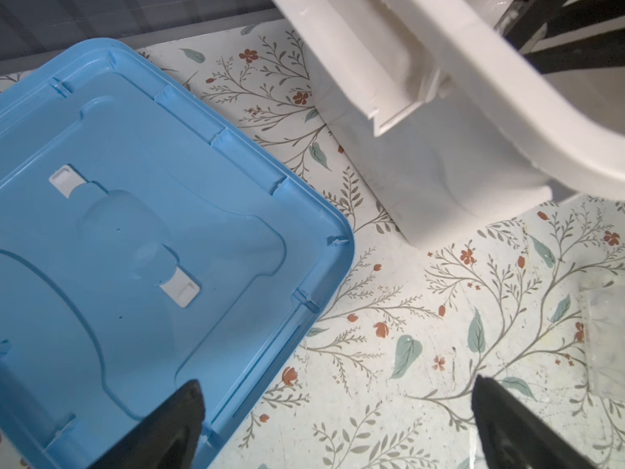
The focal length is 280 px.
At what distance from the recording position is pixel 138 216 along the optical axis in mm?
247

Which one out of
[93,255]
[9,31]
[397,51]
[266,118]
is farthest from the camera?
[9,31]

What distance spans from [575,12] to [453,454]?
0.262 m

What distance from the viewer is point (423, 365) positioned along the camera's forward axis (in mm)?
206

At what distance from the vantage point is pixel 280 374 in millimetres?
210

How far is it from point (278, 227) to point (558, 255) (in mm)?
247

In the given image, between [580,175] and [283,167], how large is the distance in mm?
206

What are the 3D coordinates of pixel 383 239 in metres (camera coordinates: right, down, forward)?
(0.063, 0.005, 0.237)

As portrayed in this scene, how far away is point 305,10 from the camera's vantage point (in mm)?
116

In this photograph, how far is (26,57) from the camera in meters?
0.334

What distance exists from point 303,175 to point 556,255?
23.5cm

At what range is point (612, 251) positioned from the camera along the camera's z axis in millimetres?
223

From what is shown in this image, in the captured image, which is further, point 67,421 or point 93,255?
point 93,255

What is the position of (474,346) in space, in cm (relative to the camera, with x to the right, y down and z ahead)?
(12.9, 8.3, 20.7)

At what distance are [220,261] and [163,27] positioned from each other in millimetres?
292

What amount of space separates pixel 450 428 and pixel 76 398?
0.871 ft

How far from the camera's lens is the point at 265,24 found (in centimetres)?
31.8

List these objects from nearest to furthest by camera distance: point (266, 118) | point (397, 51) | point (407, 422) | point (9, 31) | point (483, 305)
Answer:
point (397, 51) < point (407, 422) < point (483, 305) < point (266, 118) < point (9, 31)

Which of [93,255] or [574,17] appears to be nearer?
[574,17]

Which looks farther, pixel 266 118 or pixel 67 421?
pixel 266 118

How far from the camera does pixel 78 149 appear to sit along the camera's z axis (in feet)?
0.885

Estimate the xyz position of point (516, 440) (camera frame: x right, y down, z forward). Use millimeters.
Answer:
(54, 51, 68)

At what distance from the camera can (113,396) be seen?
8.18 inches
